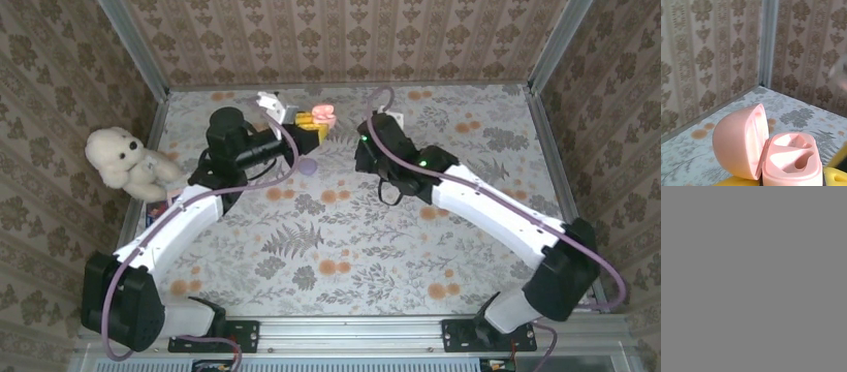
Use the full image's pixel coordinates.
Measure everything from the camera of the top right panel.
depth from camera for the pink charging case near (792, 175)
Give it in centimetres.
7

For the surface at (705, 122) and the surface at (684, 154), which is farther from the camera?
surface at (705, 122)

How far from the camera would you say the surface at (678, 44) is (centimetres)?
57

